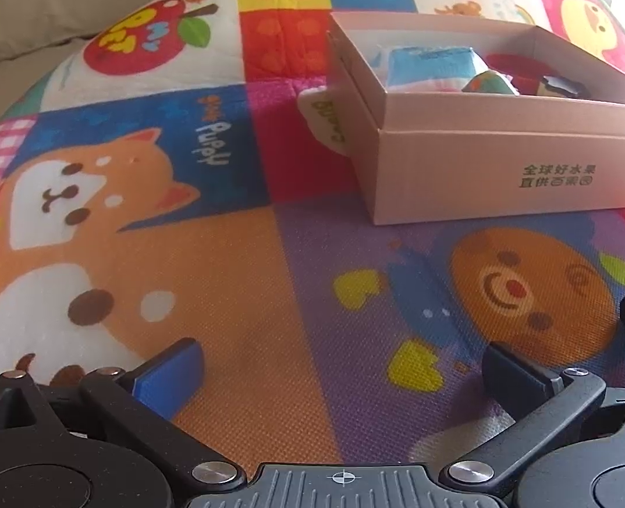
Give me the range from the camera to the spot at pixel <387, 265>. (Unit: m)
About 0.193 meters from the camera.
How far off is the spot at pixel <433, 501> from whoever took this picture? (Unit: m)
Estimated at 0.055 meters.
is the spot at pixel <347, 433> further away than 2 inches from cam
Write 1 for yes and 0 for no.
1
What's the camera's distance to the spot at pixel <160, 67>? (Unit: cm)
The spot at pixel <160, 67> sits about 36.4 centimeters away.
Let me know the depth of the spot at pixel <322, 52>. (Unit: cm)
The depth is 39.4 centimeters.
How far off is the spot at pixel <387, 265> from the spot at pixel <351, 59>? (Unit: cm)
~12.0 centimeters
